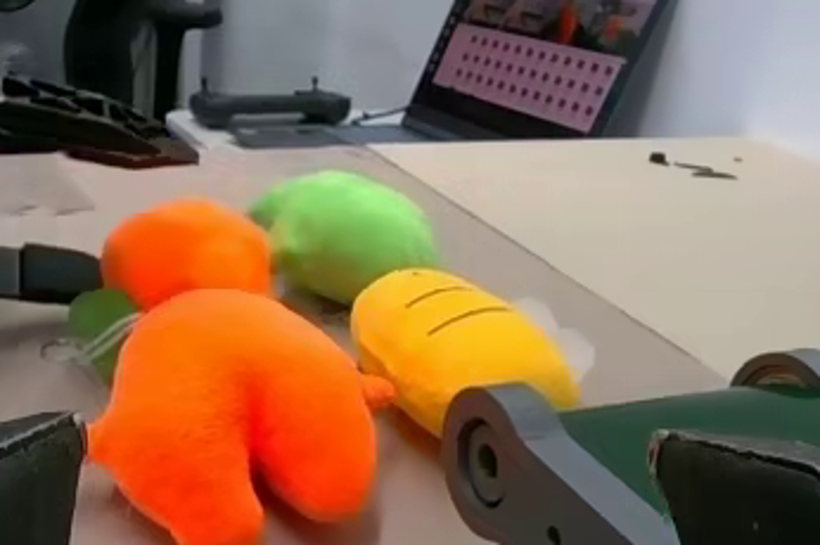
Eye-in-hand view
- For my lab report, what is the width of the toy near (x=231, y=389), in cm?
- about 9.5 centimeters
